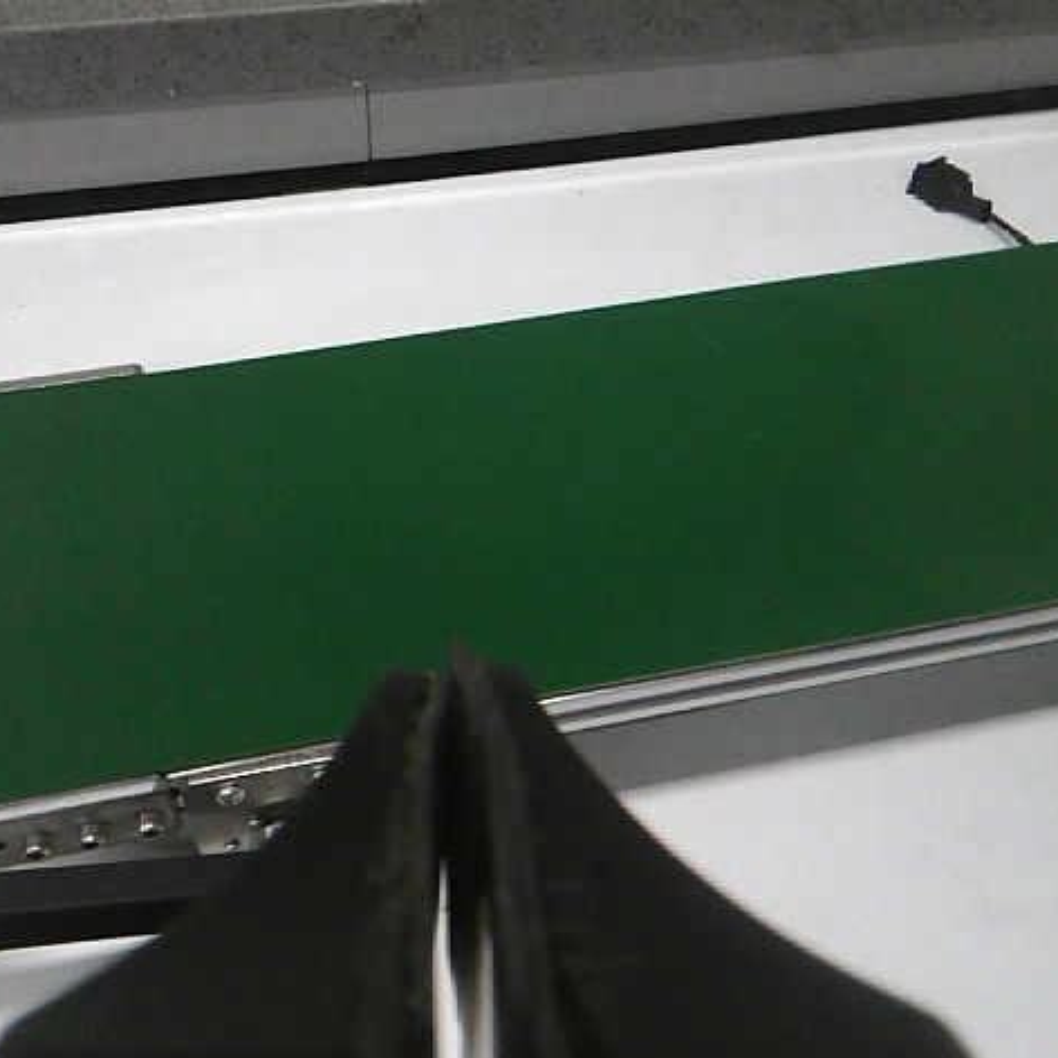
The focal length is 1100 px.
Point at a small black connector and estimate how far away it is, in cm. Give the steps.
Location: (940, 184)
Endpoints: (914, 168), (1026, 235)
Span in the image = sqrt((1026 - 914)**2 + (235 - 168)**2) = 131 px
Actual span ~ 6.1 cm
Depth = focal length * actual span / span in the image = 1100 * 6.1 / 131 = 51.2 cm
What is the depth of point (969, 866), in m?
0.34
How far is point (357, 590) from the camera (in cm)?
32.5
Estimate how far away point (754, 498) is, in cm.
34.6
